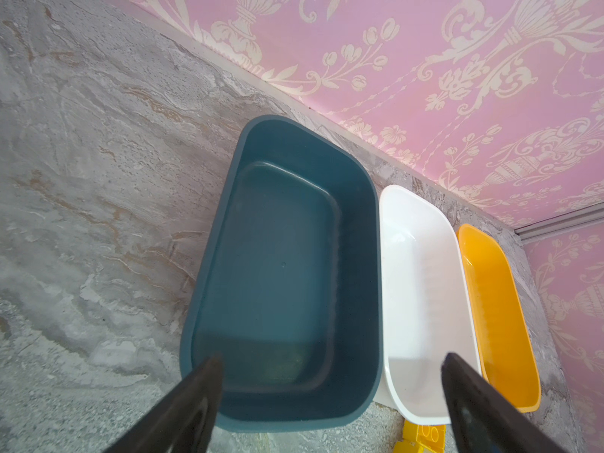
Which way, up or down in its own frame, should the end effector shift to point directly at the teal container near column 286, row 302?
down
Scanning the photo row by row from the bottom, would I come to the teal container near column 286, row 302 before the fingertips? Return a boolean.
false
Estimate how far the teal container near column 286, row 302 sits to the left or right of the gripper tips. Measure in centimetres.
4.4 cm to the left
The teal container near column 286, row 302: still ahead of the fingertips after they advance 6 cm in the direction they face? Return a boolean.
true
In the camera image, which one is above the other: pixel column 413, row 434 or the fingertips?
the fingertips
